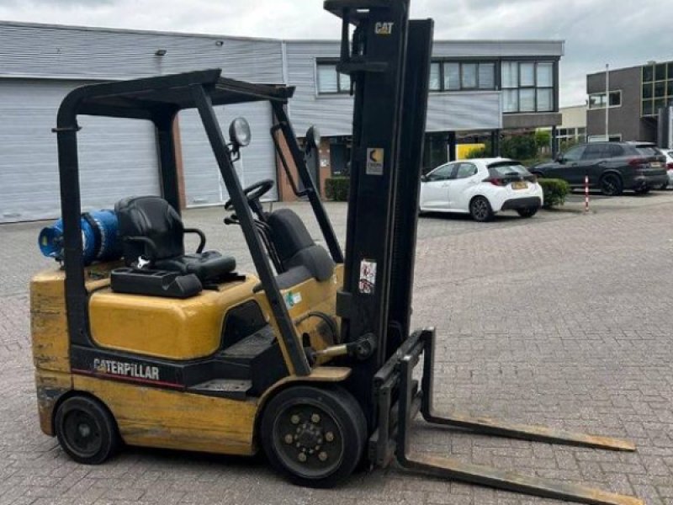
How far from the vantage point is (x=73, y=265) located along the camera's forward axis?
4.03 meters

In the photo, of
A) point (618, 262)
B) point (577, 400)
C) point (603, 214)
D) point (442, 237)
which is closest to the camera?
point (577, 400)

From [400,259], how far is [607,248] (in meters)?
9.22

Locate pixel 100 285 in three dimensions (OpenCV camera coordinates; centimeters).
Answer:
(-150, 21, 423)

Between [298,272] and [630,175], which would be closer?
[298,272]

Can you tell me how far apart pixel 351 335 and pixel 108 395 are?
5.13ft

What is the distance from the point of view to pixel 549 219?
17.1 metres

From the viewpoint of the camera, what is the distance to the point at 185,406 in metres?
3.89

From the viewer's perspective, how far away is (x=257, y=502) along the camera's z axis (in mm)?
3604

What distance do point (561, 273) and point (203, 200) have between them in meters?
15.8

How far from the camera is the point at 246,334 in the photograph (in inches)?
171

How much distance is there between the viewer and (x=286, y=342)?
11.9ft

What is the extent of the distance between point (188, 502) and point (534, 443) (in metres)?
2.17

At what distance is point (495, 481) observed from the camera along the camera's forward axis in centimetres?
364

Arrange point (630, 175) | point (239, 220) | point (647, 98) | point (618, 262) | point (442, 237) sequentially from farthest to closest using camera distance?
point (647, 98), point (630, 175), point (442, 237), point (618, 262), point (239, 220)

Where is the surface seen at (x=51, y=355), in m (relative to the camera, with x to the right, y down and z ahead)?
(-1.80, 0.65, 4.19)

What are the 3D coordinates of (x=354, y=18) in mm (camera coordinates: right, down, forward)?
(97, -1258, 3572)

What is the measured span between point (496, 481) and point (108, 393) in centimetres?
236

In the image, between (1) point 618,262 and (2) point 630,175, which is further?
(2) point 630,175

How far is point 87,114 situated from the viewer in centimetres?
424

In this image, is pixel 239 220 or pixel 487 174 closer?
pixel 239 220

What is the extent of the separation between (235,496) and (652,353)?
4121 millimetres

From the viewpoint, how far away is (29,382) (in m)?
5.84
